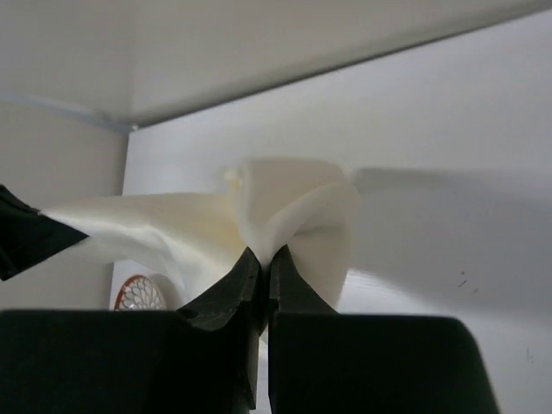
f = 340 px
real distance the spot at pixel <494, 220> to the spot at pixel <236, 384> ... 380 mm.
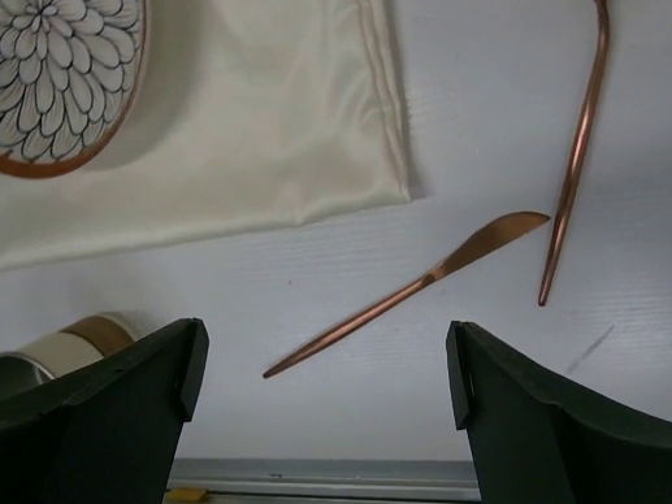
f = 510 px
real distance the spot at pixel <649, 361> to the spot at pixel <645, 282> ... 47 mm.
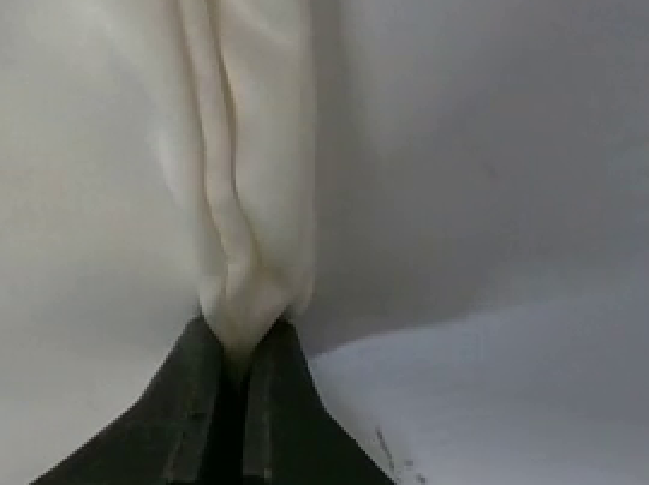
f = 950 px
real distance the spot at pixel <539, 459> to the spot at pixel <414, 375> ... 25 mm.
